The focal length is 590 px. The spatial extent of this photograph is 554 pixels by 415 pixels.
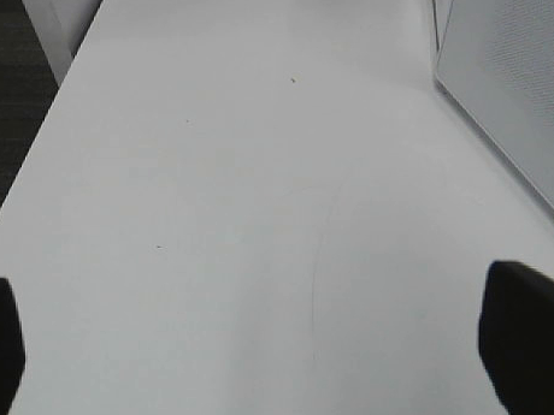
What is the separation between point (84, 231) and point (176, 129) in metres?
0.121

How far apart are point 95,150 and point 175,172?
7.4 centimetres

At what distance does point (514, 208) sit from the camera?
44.5cm

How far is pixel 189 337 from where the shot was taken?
0.388 meters

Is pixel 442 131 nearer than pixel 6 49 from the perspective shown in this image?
Yes

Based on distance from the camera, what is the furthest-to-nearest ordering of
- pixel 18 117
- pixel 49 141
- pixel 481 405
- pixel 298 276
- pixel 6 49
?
pixel 6 49, pixel 18 117, pixel 49 141, pixel 298 276, pixel 481 405

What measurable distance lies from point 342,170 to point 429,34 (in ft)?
0.629

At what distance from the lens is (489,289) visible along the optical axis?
0.121 metres

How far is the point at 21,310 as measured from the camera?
402 millimetres

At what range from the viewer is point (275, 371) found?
0.374 metres

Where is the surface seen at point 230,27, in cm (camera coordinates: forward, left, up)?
(58.8, 4.6, 18.0)

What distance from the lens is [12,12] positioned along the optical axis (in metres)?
1.796

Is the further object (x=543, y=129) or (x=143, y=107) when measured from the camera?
(x=143, y=107)

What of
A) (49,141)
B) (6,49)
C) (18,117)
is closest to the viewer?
(49,141)

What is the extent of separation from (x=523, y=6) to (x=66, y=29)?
0.403m

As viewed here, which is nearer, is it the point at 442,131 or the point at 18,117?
the point at 442,131

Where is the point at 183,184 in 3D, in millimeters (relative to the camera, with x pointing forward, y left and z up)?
(467, 74, 18)

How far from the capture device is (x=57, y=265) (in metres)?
0.424

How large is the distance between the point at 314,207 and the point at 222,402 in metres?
0.160

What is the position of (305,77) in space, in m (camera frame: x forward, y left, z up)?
(0.539, -0.026, 0.118)

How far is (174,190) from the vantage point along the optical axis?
1.518ft

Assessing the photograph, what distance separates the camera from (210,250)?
42.8 cm

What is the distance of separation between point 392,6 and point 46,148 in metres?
0.360
